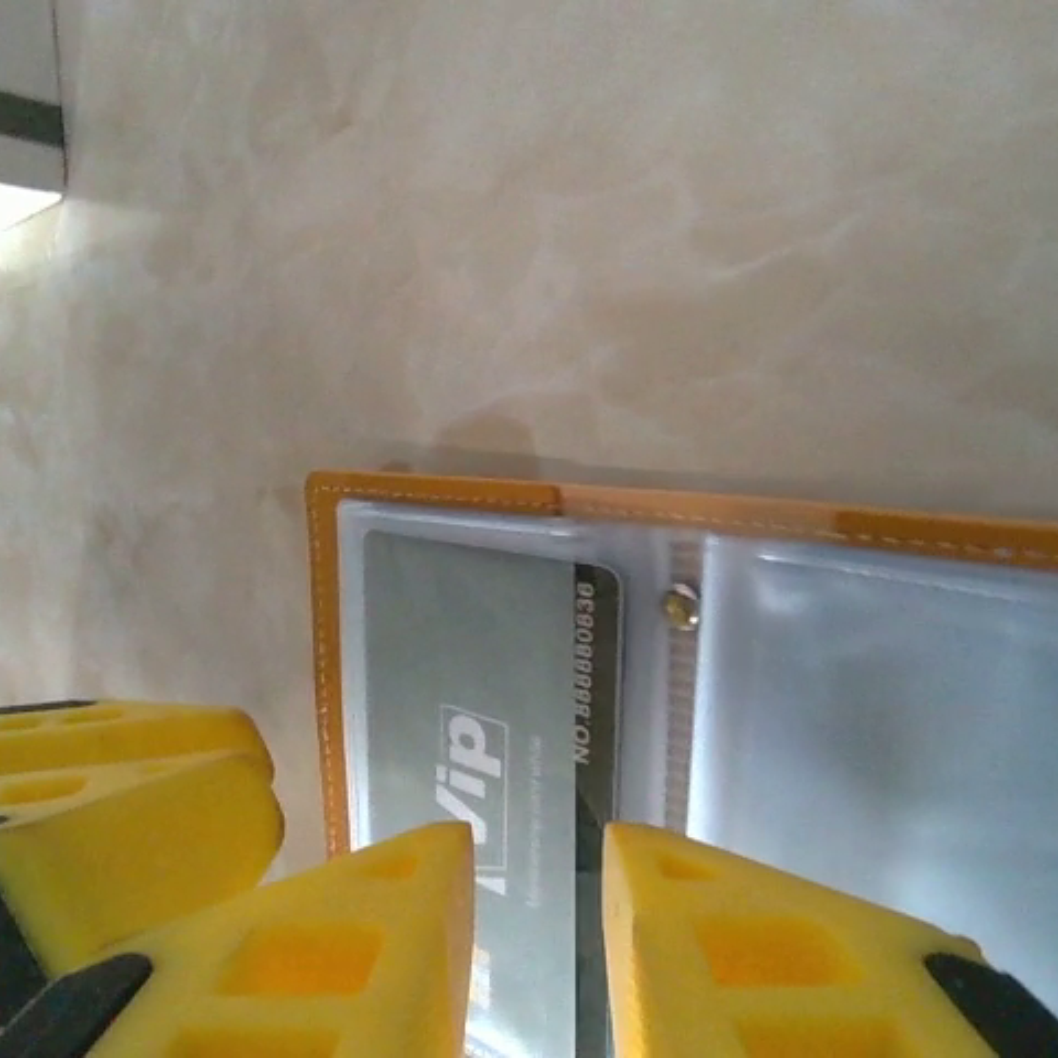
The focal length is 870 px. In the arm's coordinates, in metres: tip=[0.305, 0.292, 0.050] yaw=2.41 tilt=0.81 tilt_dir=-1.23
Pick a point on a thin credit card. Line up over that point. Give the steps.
Thin credit card: pixel (494, 651)
Going straight down, the gripper lands at: (692, 787)
Gap right in the picture: about -0.035 m
Gap up in the picture: about 0.013 m
Picture right, in the arm's axes = (cos(yaw), sin(yaw)) = (cos(2.41), sin(2.41)) = (-0.744, 0.668)
Picture up, in the arm's axes = (-sin(yaw), cos(yaw)) = (-0.668, -0.744)
Move = gap right * picture right + gap up * picture up = -0.035 * (-0.744, 0.668) + 0.013 * (-0.668, -0.744) = (0.017, -0.033) m
Target = tip + move = (0.305, 0.292) + (0.017, -0.033) = (0.322, 0.259) m
Distance to move = sqrt(0.017^2 + (-0.033)^2) = 0.037 m
Lined up before moving (within 0.02 m)? 0.037 >= 0.02, so no
